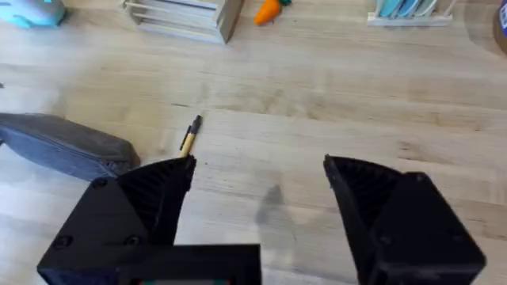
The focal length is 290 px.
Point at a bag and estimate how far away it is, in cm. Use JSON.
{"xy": [64, 146], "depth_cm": 41.4}
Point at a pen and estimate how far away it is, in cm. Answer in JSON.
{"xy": [190, 136], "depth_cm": 47.3}
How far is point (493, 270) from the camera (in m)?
0.370
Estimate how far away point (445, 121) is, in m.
0.430
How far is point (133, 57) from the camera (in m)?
0.542
